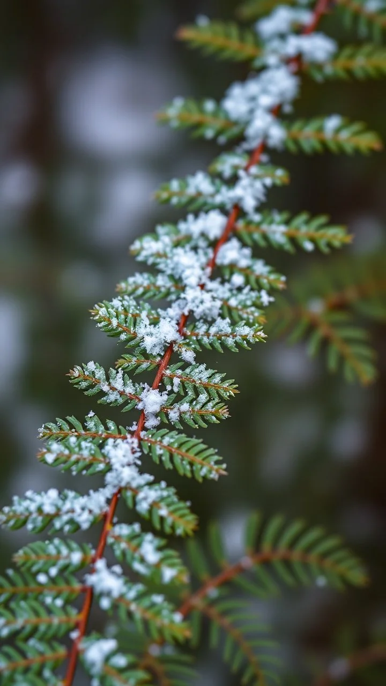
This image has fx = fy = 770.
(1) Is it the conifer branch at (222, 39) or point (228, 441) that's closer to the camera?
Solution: The conifer branch at (222, 39).
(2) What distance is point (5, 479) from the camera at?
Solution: Roughly 28.3 centimetres.
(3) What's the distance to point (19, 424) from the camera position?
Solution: Roughly 29.3 centimetres.
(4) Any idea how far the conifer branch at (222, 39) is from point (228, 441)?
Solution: Roughly 14.9 centimetres.
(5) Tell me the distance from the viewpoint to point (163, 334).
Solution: Roughly 16.4 centimetres.
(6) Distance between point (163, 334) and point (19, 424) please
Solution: Roughly 14.6 centimetres.
